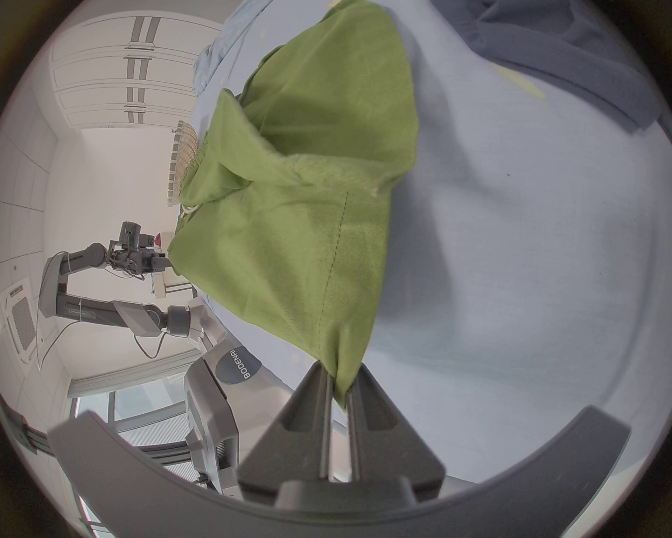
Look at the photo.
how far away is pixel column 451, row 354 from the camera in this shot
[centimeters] The camera is 6.9 cm from pixel column 451, row 354.
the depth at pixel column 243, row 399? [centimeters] Approximately 18.1 cm.
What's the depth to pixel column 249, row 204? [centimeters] The depth is 15.3 cm.
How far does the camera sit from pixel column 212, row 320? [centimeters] Roughly 35.0 cm from the viewpoint.
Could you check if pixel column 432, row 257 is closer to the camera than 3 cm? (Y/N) N.
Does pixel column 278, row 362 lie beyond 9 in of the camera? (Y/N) N.
